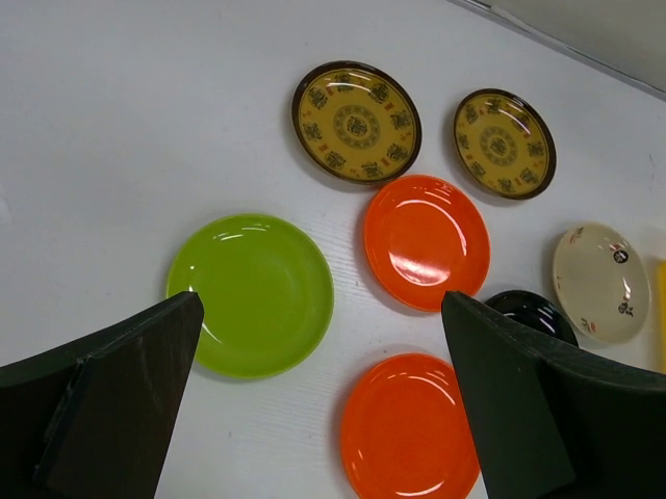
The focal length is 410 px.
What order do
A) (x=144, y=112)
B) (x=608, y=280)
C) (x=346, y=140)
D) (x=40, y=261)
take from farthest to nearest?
(x=608, y=280) > (x=346, y=140) > (x=144, y=112) > (x=40, y=261)

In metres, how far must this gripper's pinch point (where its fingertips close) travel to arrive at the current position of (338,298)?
0.258

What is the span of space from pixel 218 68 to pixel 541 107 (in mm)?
426

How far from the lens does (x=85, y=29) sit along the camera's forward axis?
1.302ft

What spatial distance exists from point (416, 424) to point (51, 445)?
0.367 meters

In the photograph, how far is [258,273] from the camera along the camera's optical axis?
38.1cm

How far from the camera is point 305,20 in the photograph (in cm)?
47.4

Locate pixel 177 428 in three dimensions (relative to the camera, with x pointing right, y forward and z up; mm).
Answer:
(-133, 338, -145)

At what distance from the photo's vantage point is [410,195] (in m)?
0.448

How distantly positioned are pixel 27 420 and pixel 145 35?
452 millimetres

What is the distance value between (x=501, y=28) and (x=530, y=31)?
53 millimetres

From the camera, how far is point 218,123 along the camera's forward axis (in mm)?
413

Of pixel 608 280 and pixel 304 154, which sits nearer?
pixel 304 154

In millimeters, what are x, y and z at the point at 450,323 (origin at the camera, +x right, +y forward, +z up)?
(40, 144, -24)

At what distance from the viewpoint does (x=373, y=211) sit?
425mm

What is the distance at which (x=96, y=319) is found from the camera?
1.116ft

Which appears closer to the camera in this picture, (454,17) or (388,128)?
(388,128)

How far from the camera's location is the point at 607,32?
1.944 feet

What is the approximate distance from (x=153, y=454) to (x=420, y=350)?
0.339 m

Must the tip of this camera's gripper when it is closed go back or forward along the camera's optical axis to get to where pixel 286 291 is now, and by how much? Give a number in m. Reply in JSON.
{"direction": "forward", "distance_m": 0.236}

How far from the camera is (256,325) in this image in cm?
37.0

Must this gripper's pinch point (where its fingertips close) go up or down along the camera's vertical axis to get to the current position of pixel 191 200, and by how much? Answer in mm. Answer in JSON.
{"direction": "up", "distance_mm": 69}

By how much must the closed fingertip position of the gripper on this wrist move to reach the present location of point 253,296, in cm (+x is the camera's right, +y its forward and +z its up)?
(-7.0, 22.6, -2.2)

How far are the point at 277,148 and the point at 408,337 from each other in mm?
239

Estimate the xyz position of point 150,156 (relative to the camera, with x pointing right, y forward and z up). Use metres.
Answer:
(-0.177, 0.385, 0.094)

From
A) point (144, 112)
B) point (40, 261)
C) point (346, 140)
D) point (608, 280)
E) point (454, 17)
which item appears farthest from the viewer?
point (454, 17)

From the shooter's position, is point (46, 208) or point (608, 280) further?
point (608, 280)
